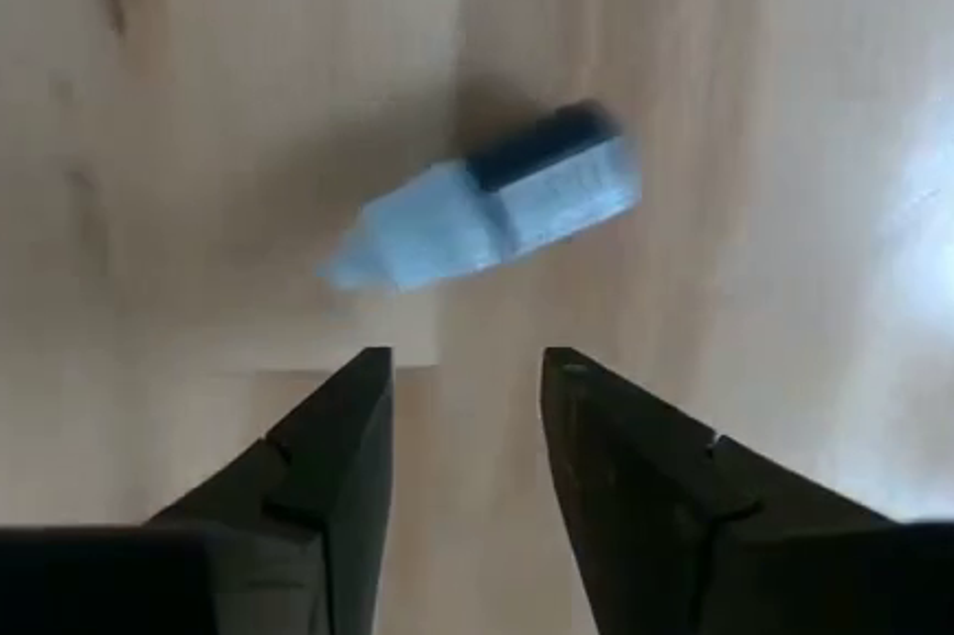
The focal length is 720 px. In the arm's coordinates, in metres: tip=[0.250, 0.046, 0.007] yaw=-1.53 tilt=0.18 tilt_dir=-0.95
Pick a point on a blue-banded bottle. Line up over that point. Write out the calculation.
Blue-banded bottle: pixel (495, 212)
Spot straight below the gripper: (449, 328)
Error right in the image ≈ 0.002 m
Error up in the image ≈ 0.025 m
Image right, in the arm's axes = (cos(yaw), sin(yaw)) = (cos(-1.53), sin(-1.53)) = (0.041, -0.999)
Image up, in the arm's axes = (-sin(yaw), cos(yaw)) = (0.999, 0.041)
Move = error right · image right + error up · image up = 0.002 · (0.041, -0.999) + 0.025 · (0.999, 0.041) = (0.025, -0.001) m
New position = tip + move = (0.250, 0.046) + (0.025, -0.001) = (0.275, 0.045) m
Distance to move = √(0.025² + (-0.001)²) = 0.025 m
Lined up before the move (within 0.02 m)? 0.025 ≥ 0.02, so no
